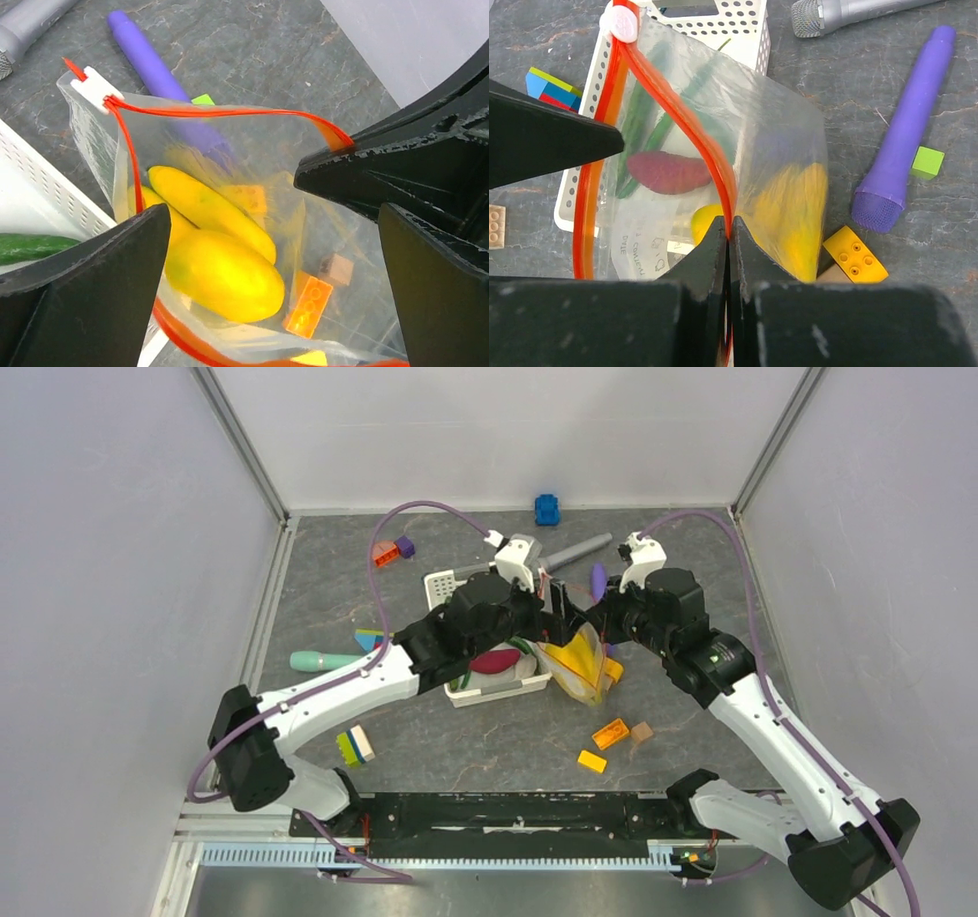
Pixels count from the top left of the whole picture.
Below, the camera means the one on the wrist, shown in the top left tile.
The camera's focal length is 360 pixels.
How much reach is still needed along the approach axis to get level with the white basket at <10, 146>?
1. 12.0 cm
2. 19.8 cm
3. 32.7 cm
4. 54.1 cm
1. 12.0 cm
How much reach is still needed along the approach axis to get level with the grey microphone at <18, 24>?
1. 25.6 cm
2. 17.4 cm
1. 25.6 cm
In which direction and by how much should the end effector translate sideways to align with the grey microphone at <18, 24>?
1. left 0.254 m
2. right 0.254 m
1. left 0.254 m
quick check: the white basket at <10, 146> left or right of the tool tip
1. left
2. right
1. left
